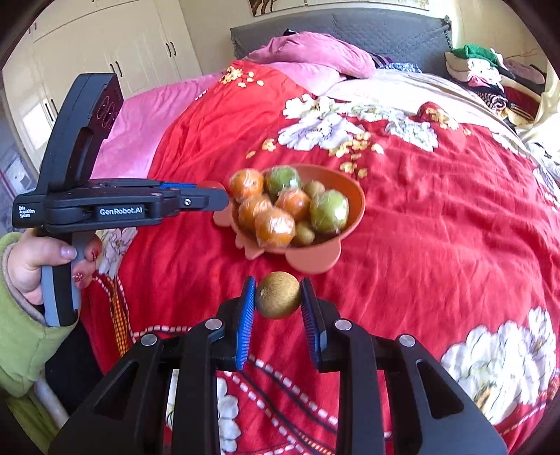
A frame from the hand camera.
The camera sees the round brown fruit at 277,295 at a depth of 4.3 inches.
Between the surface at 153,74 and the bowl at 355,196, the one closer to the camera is the bowl at 355,196.
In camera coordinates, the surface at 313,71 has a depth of 22.7 inches.
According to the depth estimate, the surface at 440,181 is 8.2 inches from the camera.
